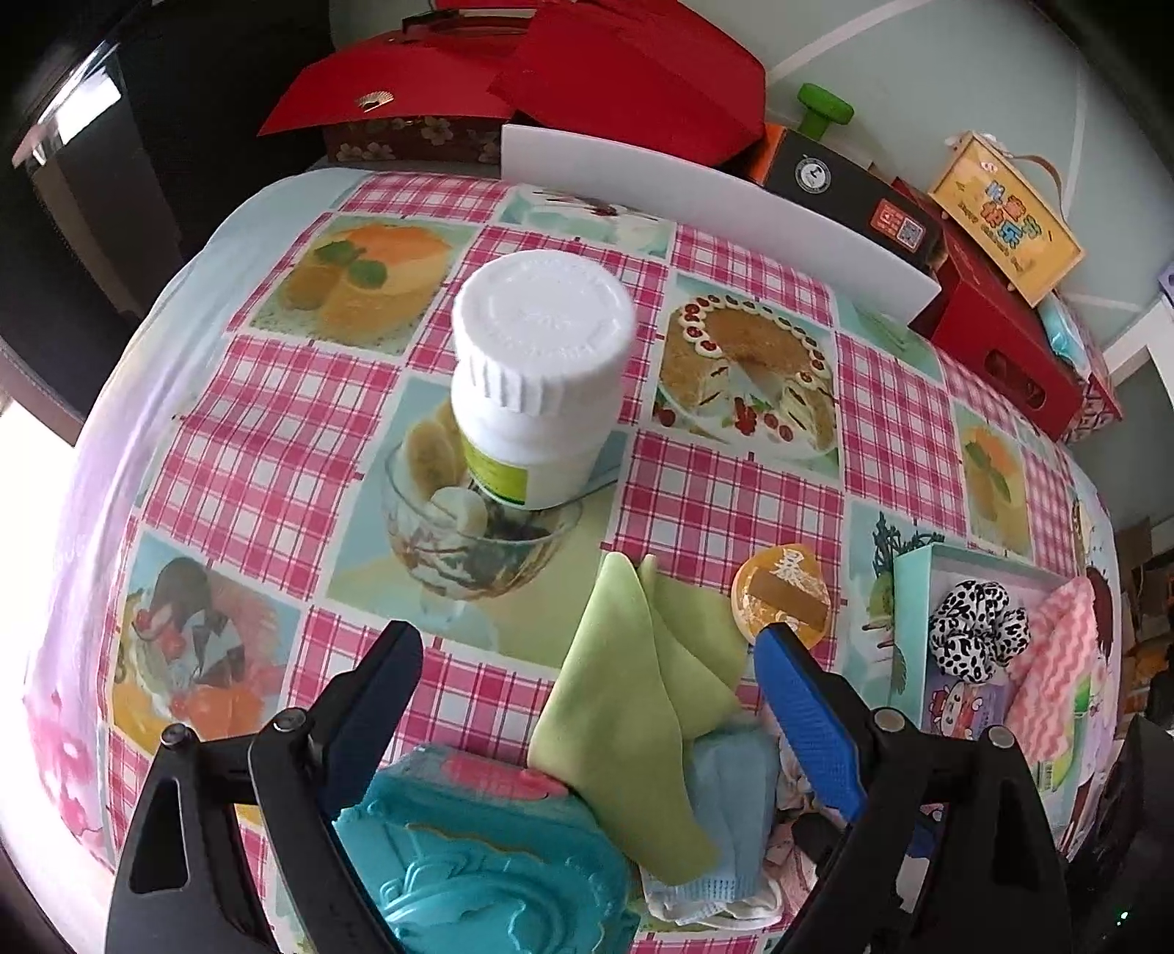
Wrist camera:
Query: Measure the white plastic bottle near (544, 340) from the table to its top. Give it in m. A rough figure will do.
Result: roughly 0.10 metres
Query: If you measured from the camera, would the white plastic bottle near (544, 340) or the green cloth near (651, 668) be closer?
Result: the white plastic bottle
